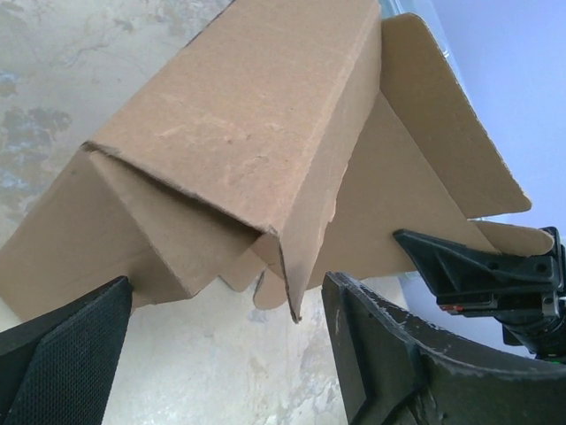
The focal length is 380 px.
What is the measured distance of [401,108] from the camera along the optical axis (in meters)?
0.265

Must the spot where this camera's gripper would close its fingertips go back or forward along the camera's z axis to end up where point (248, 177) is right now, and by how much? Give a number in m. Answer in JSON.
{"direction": "back", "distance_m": 0.023}

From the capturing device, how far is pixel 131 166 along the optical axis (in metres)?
0.115

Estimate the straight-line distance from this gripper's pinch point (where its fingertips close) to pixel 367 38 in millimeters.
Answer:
137

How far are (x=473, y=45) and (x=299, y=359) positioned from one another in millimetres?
558

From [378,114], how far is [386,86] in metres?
0.023

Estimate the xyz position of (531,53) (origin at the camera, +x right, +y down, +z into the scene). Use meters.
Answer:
(0.366, -0.235, 0.591)

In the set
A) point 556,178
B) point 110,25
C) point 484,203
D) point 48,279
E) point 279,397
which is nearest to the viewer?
point 48,279

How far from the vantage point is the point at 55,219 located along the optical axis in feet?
0.471

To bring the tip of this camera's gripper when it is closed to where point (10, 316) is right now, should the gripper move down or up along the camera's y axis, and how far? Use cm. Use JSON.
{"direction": "down", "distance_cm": 5.9}

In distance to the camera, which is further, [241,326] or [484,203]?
[241,326]

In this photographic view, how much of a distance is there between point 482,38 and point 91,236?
26.90 inches

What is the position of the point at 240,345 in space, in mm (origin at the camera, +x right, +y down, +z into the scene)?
(-52, 158, 445)

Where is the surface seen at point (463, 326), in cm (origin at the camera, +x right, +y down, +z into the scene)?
(33.8, 21.4, 73.7)

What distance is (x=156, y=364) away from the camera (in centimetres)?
36.7

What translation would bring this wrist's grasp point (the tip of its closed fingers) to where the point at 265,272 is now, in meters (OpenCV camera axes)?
(-0.004, 0.052, 0.349)

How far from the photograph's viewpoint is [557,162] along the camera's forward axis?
0.599 metres

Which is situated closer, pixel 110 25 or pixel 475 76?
pixel 110 25

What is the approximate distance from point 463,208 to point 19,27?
1.435 feet

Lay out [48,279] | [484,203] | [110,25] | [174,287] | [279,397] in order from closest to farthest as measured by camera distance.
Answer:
[174,287] < [48,279] < [484,203] < [110,25] < [279,397]

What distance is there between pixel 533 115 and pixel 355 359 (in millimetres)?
630

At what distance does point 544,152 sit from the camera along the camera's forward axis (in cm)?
60.6

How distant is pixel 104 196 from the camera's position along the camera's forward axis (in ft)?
0.379

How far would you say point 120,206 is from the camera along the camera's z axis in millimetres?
115

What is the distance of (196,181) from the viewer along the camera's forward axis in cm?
11.6

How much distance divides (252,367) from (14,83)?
1.283ft

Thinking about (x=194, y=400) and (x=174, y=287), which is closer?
(x=174, y=287)
